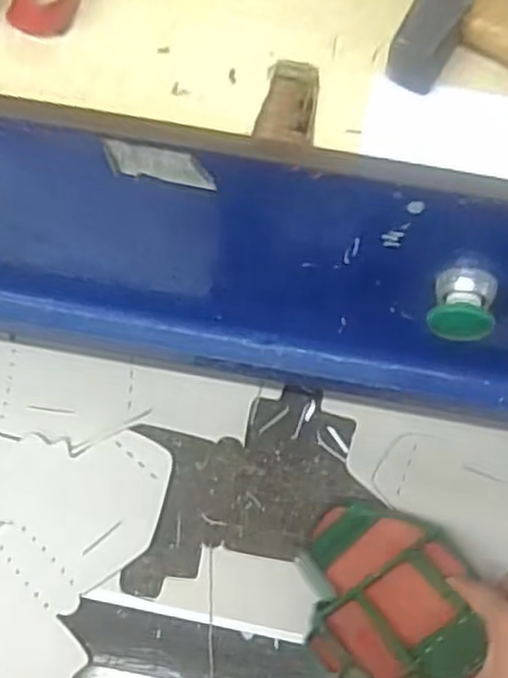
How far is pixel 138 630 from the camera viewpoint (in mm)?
582

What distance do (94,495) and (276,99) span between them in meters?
0.370

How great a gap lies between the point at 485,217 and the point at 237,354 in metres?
0.232

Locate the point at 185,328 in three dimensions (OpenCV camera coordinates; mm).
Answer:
(-50, -2, 549)

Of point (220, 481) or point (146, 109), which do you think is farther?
point (220, 481)

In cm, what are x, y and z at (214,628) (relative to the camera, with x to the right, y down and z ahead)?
(-3.5, 24.9, 57.3)

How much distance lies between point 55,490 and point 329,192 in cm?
38.9

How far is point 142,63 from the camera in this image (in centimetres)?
40.7

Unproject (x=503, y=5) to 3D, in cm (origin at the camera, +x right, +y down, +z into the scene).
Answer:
(11.9, -14.9, 37.6)

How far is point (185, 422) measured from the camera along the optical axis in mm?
656

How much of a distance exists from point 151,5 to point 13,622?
1.534ft

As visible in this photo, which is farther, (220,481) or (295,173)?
(220,481)

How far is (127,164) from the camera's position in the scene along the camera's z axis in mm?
395

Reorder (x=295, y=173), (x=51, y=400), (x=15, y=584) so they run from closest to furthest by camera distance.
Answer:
(x=295, y=173) → (x=15, y=584) → (x=51, y=400)

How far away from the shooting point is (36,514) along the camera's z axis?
0.623m

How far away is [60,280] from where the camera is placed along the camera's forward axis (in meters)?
0.533

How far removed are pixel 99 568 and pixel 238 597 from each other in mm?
130

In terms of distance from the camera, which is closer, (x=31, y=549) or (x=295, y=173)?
(x=295, y=173)

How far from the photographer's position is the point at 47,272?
1.730ft

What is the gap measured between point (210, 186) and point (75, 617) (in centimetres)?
39.2

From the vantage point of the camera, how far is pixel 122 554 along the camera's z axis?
1.989 ft

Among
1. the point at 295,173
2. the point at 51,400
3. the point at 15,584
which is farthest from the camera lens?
the point at 51,400

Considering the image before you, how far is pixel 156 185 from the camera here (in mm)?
407
